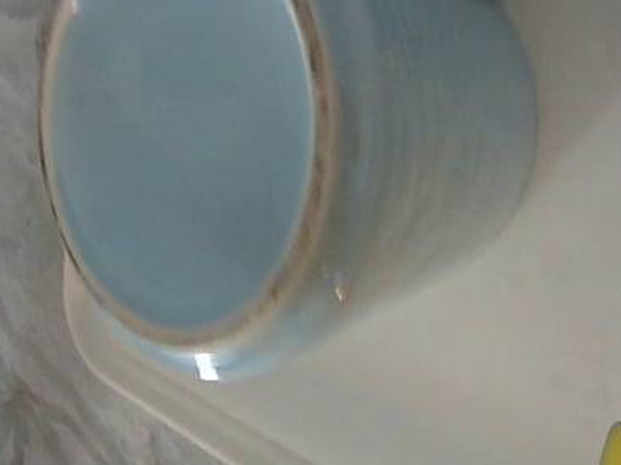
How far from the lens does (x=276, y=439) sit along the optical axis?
23.7 cm

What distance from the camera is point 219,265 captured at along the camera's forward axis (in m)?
0.121

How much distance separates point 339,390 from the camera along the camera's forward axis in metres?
0.216

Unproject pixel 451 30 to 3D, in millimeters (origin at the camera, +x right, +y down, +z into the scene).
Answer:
(27, -39, 126)

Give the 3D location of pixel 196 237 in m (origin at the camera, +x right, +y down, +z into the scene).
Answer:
(-0.022, 0.001, 0.125)

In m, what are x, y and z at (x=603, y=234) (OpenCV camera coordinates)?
(0.070, 0.000, 0.159)

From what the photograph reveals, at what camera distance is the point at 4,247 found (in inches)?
14.30

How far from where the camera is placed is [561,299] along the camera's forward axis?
0.168 meters

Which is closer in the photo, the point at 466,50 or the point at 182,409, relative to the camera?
the point at 466,50

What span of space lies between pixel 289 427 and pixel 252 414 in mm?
18

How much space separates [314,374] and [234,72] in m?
0.134

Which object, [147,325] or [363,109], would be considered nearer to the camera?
[363,109]

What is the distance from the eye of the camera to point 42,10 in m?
0.309

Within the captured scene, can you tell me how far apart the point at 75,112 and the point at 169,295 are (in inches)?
1.97

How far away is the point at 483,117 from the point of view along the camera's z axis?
0.138m

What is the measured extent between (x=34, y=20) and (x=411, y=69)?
26.9cm

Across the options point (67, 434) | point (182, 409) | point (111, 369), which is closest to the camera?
point (182, 409)

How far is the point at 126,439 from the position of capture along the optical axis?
0.304m

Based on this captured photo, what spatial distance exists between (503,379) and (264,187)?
10.3cm

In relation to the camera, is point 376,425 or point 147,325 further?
point 376,425

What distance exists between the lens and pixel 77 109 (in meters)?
0.146

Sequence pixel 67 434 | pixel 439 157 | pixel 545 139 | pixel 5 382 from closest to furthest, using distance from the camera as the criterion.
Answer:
pixel 439 157 → pixel 545 139 → pixel 67 434 → pixel 5 382

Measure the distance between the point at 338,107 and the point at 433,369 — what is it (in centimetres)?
11.5
